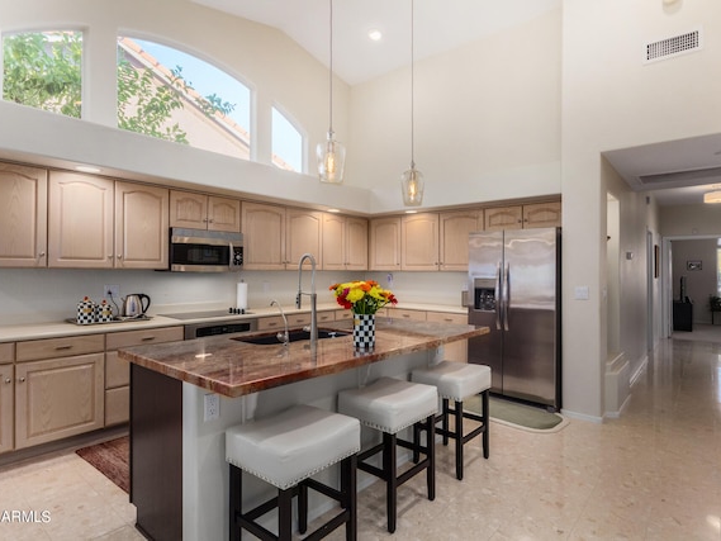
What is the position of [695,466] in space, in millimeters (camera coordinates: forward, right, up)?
(2820, 2344, -1375)

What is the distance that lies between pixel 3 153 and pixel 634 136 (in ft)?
16.2

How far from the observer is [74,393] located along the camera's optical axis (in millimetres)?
3119

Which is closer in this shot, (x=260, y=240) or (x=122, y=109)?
(x=122, y=109)

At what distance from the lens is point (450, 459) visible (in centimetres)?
297

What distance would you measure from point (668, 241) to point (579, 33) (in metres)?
6.64

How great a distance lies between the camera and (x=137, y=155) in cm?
350

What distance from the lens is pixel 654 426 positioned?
357 cm

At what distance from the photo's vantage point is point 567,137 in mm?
3913

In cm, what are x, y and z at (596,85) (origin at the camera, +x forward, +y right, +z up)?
(371, 217, 170)

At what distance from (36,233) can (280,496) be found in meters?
2.93

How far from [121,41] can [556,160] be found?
15.2ft

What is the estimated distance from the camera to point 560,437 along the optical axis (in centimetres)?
335

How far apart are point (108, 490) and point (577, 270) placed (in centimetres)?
408

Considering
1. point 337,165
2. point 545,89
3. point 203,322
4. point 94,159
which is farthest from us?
point 545,89

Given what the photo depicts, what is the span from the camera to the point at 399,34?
5.17 meters

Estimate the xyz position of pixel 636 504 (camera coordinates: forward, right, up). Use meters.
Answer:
(2.39, 1.63, -1.39)

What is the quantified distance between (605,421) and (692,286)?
32.0 ft

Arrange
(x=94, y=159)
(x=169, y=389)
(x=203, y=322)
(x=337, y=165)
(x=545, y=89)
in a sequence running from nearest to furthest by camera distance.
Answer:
(x=169, y=389), (x=337, y=165), (x=94, y=159), (x=203, y=322), (x=545, y=89)

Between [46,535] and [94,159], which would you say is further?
[94,159]

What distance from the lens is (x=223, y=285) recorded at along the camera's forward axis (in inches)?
188

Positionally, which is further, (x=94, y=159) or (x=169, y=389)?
(x=94, y=159)

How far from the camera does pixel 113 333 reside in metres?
3.29
